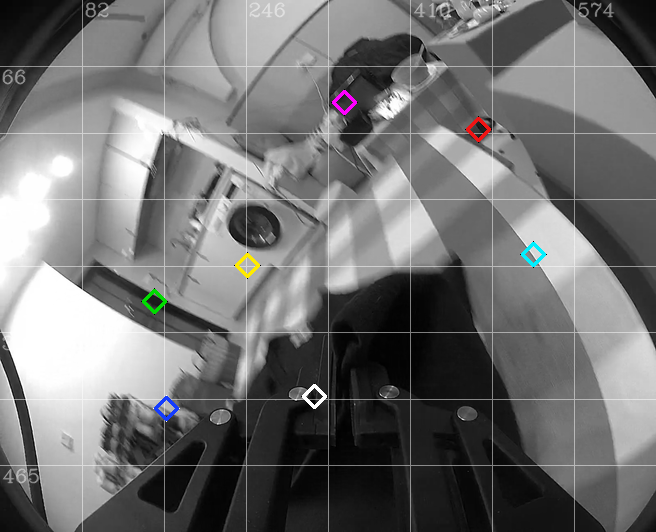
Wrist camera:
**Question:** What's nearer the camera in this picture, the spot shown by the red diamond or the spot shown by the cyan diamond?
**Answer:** spot shown by the cyan diamond

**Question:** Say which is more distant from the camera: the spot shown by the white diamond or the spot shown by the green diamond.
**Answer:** spot shown by the green diamond

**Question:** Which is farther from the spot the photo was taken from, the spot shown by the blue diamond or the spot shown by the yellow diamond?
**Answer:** spot shown by the yellow diamond

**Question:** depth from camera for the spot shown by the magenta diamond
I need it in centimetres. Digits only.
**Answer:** 96.6

